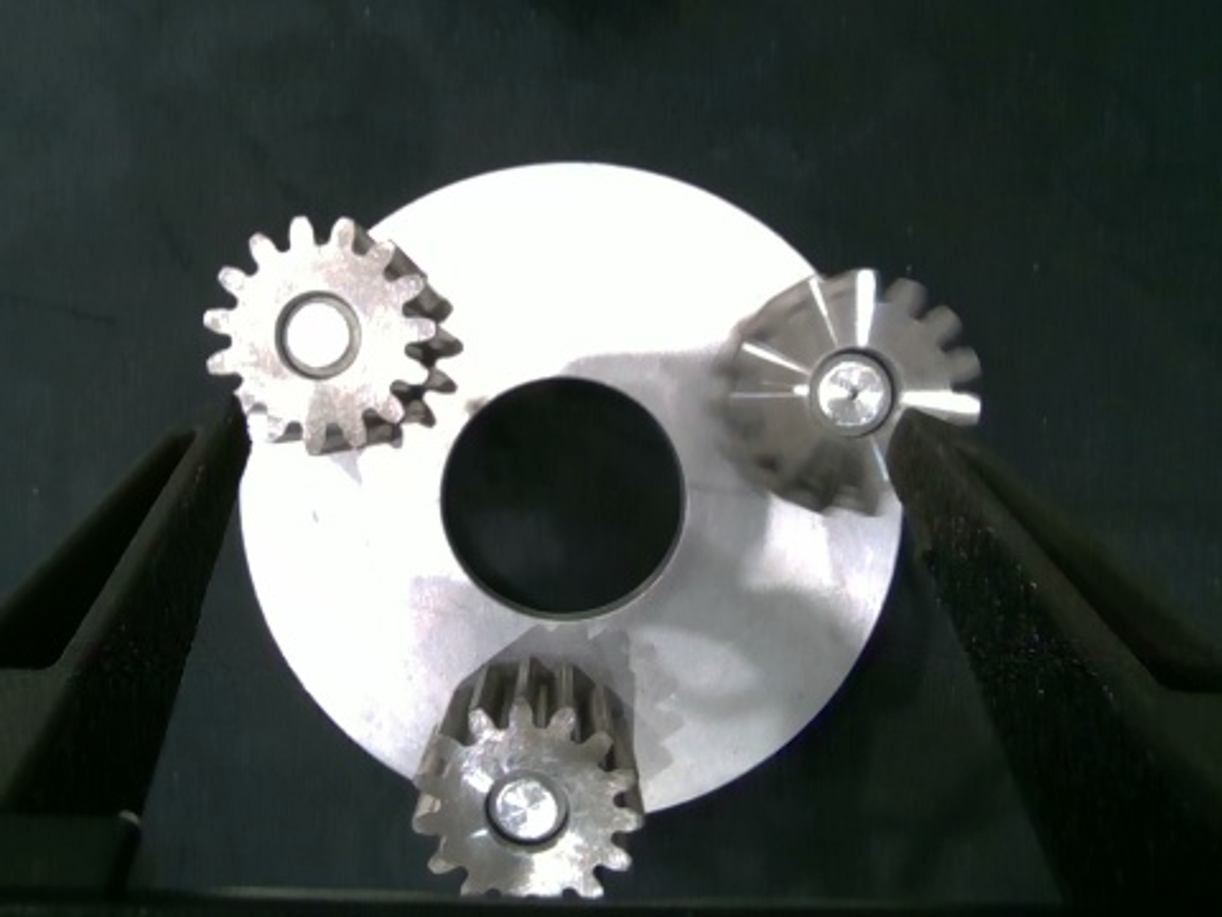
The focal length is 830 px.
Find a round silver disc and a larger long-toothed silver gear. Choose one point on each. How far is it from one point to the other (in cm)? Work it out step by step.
Round silver disc: pixel (596, 266), depth ≈ 16.9 cm
Larger long-toothed silver gear: pixel (530, 793), depth ≈ 14.9 cm
Offset in the image plane ≈ 10.1 cm
Depth offset = 16.9 - 14.9 = 2.0 cm
Total distance = √(offset in the image plane² + depth offset²) = √(10.1² + 2.0²) = 10.3 cm
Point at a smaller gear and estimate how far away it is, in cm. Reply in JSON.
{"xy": [846, 357], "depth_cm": 13.3}
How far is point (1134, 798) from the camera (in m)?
0.073
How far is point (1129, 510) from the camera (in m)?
0.170
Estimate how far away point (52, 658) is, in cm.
8.1
